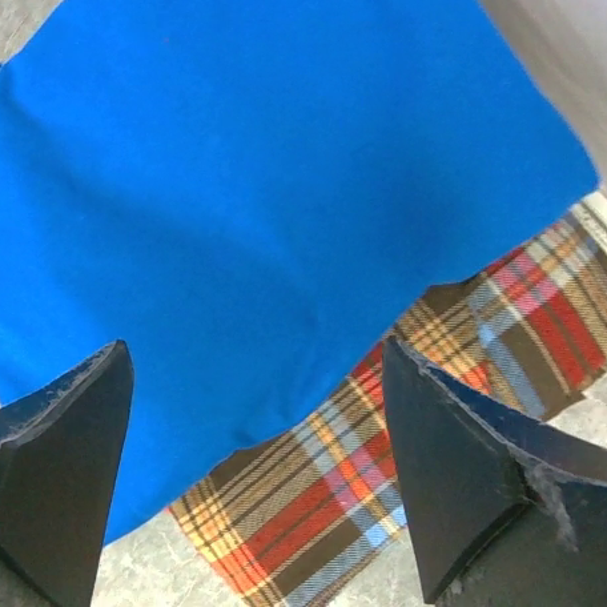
The sideways direction that takes the gripper away from the plaid cloth at (x=290, y=517) is left.
the on-screen vertical direction for getting the blue cloth at (x=262, y=147) to the plaid cloth at (x=290, y=517) is down
